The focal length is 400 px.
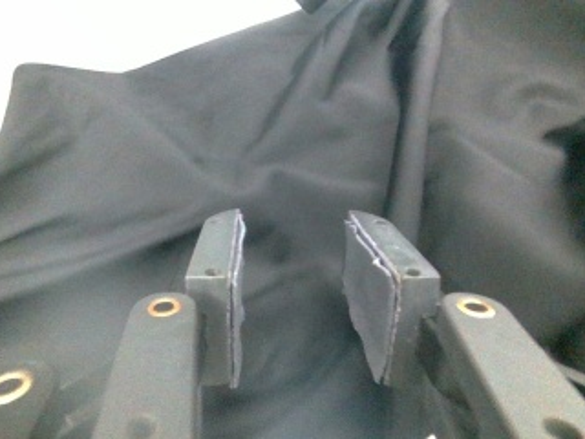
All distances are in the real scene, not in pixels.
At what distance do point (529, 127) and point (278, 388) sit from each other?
0.152m

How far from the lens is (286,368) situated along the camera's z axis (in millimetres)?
112

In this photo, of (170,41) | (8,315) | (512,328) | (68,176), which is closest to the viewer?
(512,328)

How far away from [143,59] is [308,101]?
0.093 m

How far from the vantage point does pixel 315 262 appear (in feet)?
0.446

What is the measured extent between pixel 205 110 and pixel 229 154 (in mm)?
26

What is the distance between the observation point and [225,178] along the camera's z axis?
162 millimetres

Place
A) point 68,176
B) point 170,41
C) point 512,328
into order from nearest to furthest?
point 512,328, point 68,176, point 170,41

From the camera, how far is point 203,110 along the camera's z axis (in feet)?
0.579

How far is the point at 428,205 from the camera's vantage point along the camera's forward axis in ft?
0.518

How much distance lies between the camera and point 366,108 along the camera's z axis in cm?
17.6

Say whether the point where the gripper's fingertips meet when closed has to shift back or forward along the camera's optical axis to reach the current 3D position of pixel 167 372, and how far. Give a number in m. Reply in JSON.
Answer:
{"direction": "back", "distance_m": 0.059}

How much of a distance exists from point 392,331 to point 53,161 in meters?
0.154

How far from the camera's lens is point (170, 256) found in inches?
5.64

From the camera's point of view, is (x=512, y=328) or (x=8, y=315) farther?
(x=8, y=315)

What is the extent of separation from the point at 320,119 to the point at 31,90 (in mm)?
131

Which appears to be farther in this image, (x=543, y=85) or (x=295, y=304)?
(x=543, y=85)

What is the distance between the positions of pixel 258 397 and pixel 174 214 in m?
0.075

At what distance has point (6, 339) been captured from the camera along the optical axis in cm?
11.8

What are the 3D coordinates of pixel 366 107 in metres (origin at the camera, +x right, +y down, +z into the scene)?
(0.032, -0.049, 0.176)

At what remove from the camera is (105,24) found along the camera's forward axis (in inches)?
8.40

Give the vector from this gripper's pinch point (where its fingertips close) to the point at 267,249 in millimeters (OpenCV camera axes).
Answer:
(-8, 4, 28)

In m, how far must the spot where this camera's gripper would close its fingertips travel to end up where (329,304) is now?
0.026

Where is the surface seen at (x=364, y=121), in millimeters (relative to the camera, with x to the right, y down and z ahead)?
(31, -42, 173)

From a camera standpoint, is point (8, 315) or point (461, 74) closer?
point (8, 315)

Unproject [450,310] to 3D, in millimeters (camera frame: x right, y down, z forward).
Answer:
(26, 15, 69)

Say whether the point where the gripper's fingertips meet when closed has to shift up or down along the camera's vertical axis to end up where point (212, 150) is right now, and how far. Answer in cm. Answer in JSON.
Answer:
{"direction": "up", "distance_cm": 3.6}
